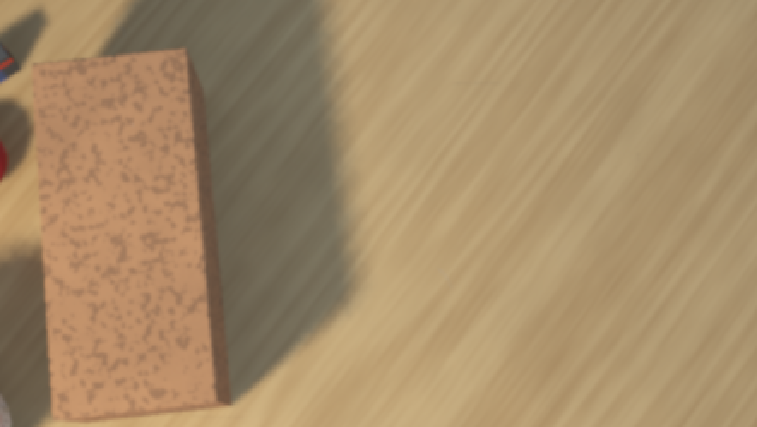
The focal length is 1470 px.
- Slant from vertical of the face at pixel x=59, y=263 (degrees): 90
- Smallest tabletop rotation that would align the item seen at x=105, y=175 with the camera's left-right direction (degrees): 83
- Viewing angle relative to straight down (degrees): 9
